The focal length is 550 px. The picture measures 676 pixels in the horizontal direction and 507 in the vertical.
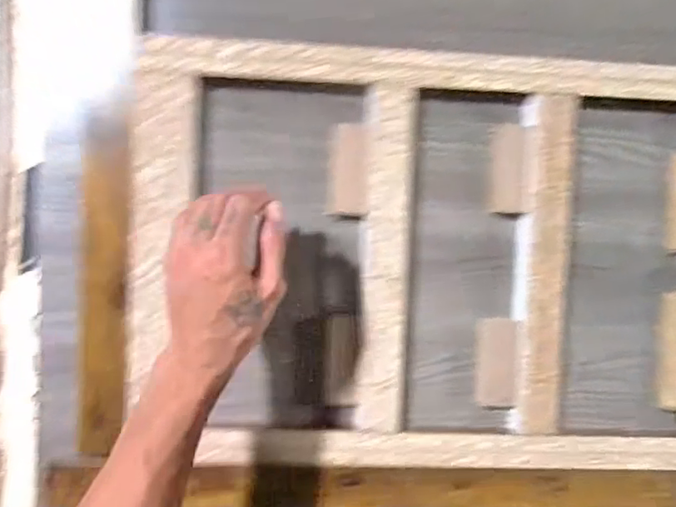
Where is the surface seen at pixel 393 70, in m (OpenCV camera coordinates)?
(0.048, -0.161, 0.485)

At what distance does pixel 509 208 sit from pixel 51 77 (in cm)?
43.3

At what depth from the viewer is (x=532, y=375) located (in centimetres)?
51.7

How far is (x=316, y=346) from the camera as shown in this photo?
0.504 metres

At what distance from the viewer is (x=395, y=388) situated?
505mm

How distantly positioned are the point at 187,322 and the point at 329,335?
0.526ft

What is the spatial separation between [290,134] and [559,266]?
0.892 feet

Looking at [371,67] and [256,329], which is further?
[371,67]

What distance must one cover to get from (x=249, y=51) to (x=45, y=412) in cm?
37.0

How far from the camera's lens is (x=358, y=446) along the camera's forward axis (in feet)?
1.658

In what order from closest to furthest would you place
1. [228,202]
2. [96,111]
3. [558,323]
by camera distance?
[228,202]
[96,111]
[558,323]

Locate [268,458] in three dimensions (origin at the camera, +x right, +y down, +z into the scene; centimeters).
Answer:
(-6.3, 18.4, 49.7)

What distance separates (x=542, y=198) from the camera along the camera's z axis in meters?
0.502

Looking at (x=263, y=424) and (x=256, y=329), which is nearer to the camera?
(x=256, y=329)

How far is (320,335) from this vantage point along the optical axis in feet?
1.653

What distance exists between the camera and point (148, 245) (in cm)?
47.4

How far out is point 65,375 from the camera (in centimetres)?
50.5

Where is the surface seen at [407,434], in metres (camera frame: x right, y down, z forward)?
(0.063, 0.165, 0.510)

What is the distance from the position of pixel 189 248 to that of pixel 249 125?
0.158m

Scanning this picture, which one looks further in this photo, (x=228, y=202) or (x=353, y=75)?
(x=353, y=75)

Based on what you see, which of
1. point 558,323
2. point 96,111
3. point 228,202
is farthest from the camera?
point 558,323

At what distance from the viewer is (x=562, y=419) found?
0.522m

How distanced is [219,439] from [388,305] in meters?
0.190
